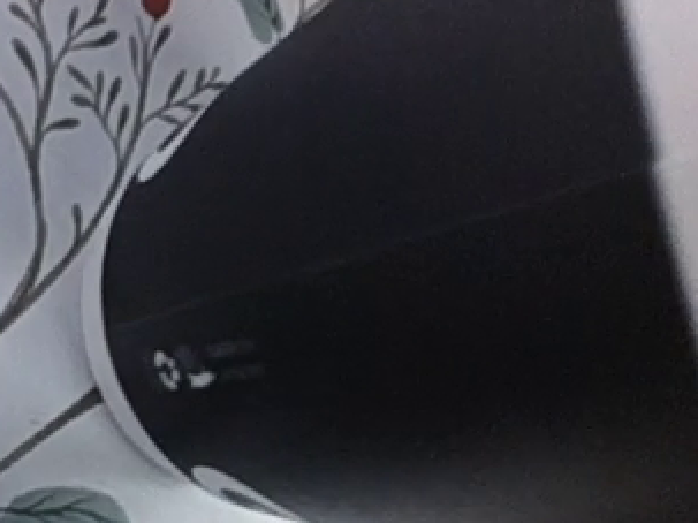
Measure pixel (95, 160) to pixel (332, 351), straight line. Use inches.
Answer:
roughly 2.7 in
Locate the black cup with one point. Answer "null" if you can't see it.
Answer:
(448, 305)
